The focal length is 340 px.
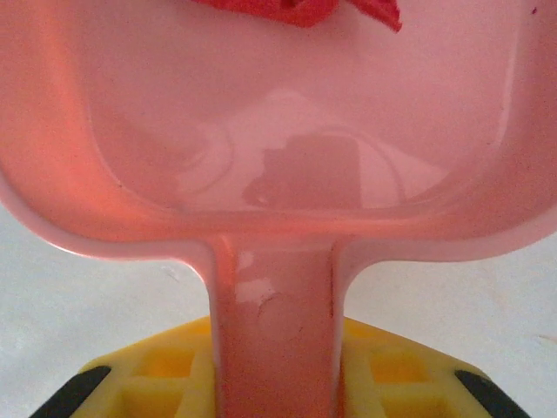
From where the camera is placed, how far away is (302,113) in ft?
0.325

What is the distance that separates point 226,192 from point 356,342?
0.055 metres

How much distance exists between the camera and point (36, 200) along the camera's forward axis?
74mm

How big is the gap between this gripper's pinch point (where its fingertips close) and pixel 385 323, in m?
0.056

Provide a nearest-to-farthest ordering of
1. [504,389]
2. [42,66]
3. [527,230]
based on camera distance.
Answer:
[527,230]
[42,66]
[504,389]

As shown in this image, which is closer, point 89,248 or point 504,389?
point 89,248

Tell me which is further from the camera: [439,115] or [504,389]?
[504,389]

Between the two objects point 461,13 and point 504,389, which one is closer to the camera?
point 461,13

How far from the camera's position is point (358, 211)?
101 mm

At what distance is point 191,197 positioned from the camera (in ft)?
0.337

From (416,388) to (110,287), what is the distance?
0.123 m

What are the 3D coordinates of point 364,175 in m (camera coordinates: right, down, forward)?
(0.026, -0.010, 0.100)

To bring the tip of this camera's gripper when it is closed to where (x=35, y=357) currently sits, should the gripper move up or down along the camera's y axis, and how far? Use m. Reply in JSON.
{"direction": "down", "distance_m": 0.033}

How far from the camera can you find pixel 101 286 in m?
0.141

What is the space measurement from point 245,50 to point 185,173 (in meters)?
0.040

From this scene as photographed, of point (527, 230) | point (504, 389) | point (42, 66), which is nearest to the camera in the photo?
point (527, 230)

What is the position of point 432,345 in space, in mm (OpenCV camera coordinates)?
(60, 52, 131)

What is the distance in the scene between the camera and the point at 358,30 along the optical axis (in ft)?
0.313

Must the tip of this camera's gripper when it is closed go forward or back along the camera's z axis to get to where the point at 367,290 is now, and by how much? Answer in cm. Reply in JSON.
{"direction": "forward", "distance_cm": 3.5}

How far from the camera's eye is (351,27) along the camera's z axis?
9.6cm

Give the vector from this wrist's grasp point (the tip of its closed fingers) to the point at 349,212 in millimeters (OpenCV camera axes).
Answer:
(20, -33, 7)

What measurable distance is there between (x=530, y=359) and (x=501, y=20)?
119 mm

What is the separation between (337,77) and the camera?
97mm

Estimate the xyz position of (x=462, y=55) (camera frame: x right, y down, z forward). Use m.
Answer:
(0.052, -0.043, 0.095)

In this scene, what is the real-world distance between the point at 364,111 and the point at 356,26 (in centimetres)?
2.3

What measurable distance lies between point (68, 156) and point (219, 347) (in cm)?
6.6

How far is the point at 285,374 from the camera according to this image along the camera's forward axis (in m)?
0.067
